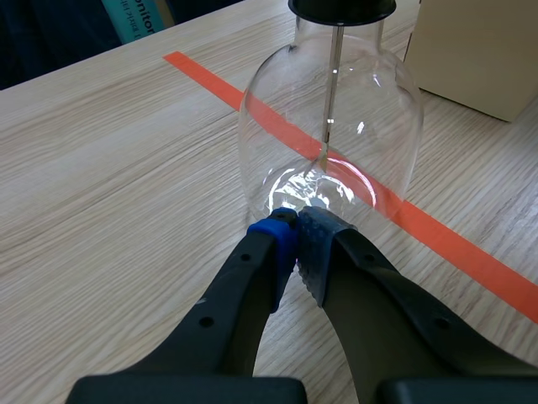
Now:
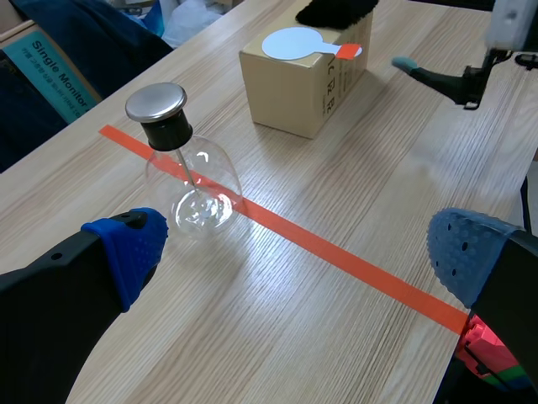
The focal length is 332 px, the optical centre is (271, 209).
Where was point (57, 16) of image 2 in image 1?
out of view
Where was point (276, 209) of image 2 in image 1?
[457, 224]
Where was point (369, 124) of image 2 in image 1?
out of view
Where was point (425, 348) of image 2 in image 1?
out of view
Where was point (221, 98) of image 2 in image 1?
hidden
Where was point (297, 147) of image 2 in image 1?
[482, 130]
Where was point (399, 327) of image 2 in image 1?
out of view
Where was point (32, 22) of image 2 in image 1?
out of view
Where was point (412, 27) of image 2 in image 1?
out of view
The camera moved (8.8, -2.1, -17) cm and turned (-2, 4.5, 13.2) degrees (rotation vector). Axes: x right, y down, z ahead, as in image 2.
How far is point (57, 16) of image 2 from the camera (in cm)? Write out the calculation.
Same point in image 1: out of view, so can't triangulate
Depth ≈ 52.3 cm
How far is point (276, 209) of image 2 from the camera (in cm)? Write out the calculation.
Same point in image 1: (457, 224)
Lens distortion: small
Without the rotation = (457, 224) rotated by (2, -4.5, -13.2) degrees = (422, 174)
Parallax in x = 422 - 276 = 146 px
Pixels from centre = 422 - 271 = 151 px
Depth = (focal length · move right - pixels from centre · move ahead) / parallax = (332 · 8.8 - 151 · (-17)) / 146 = (2921.6 - (-2567)) / 146 = 5488.6 / 146 = 37.6 cm
